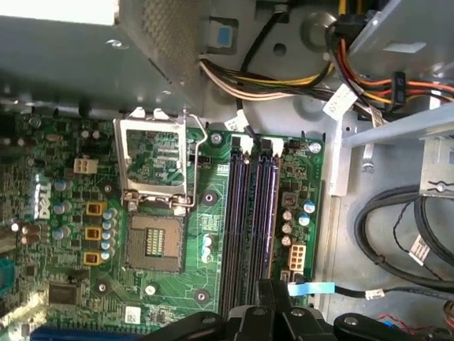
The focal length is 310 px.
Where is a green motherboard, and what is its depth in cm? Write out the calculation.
Pixel: (105, 266)
Edge pixels: (16, 245), (314, 245)
Apparent size = 314 - 16 = 298 px
Real size: about 22.3 cm
Distance = focal length * real size / apparent size = 310 * 22.3 / 298 = 23.2 cm
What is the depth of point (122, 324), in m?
0.235
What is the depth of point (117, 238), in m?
0.230
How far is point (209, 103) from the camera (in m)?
0.234
